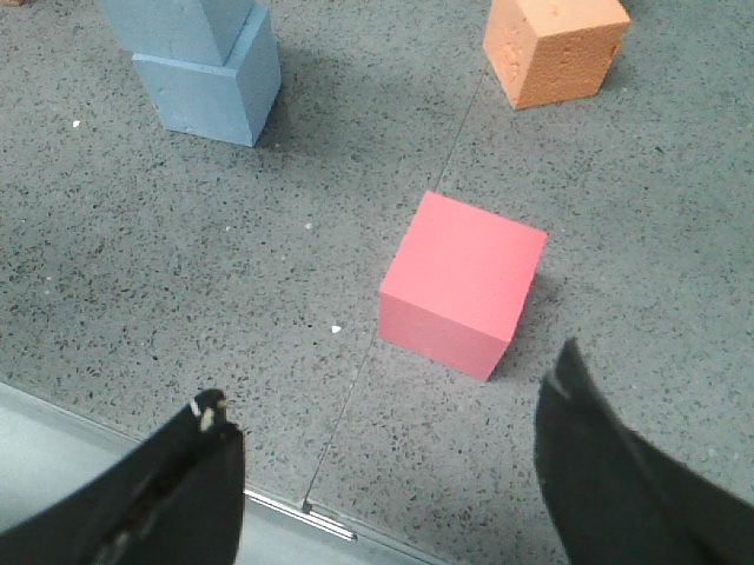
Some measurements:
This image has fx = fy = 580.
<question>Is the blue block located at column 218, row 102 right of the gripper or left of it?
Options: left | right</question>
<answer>left</answer>
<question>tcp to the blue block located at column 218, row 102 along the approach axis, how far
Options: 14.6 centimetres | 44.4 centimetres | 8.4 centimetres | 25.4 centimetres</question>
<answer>25.4 centimetres</answer>
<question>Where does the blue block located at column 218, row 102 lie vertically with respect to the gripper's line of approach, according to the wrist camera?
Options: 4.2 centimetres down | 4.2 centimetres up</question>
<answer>4.2 centimetres up</answer>
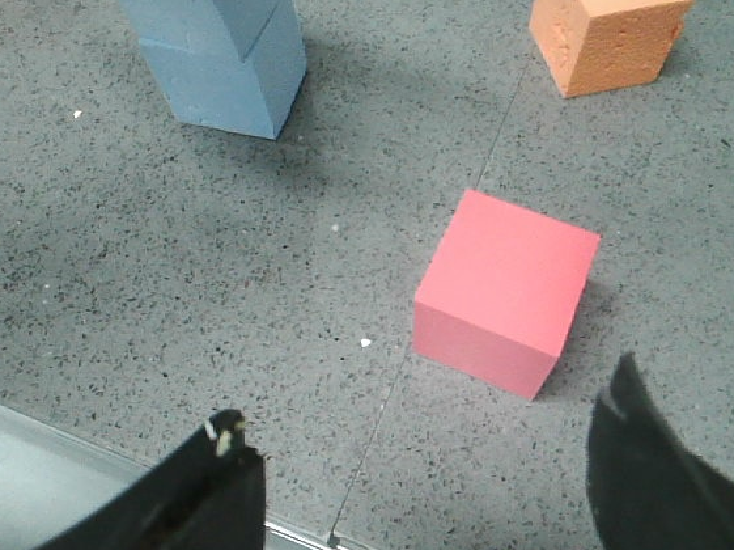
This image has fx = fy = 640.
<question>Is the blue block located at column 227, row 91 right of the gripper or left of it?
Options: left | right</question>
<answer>left</answer>
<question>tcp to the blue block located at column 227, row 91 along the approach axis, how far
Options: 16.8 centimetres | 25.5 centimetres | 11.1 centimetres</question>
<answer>25.5 centimetres</answer>
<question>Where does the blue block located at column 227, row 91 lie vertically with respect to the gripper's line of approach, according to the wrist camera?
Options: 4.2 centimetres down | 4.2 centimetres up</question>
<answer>4.2 centimetres up</answer>
